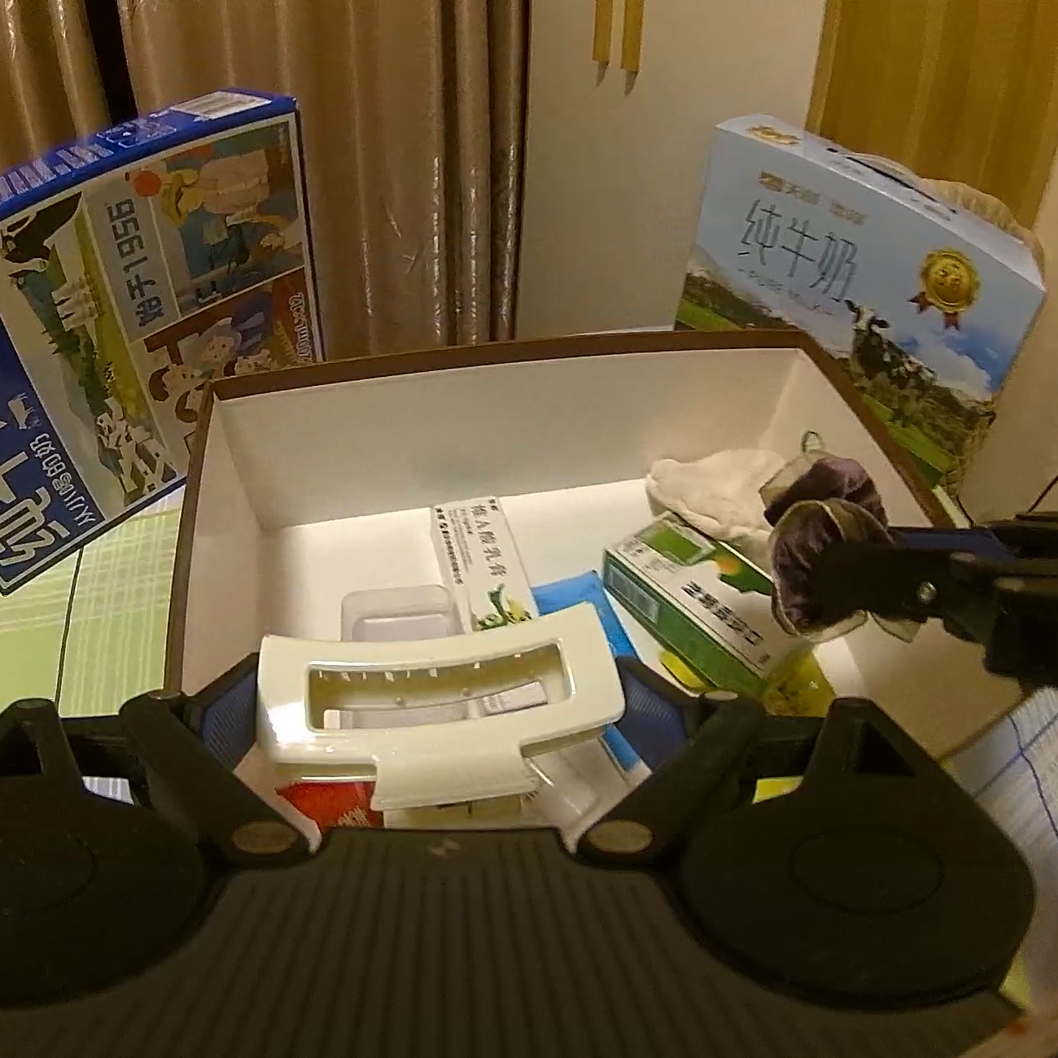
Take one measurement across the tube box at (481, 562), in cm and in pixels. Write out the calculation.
True span: about 4.2 cm
Edges: (443, 576), (517, 550)
Span in the image = sqrt((517 - 443)^2 + (576 - 550)^2) = 78 px
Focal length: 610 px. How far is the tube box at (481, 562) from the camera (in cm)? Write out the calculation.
Distance = focal length * true span / span in the image = 610 * 4.2 / 78 = 32.8 cm
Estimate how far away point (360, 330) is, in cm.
147.0
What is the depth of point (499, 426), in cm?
32.7
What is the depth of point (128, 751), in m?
0.082
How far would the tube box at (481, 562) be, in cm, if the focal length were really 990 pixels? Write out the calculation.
Distance = focal length * true span / span in the image = 990 * 4.2 / 78 = 53.3 cm
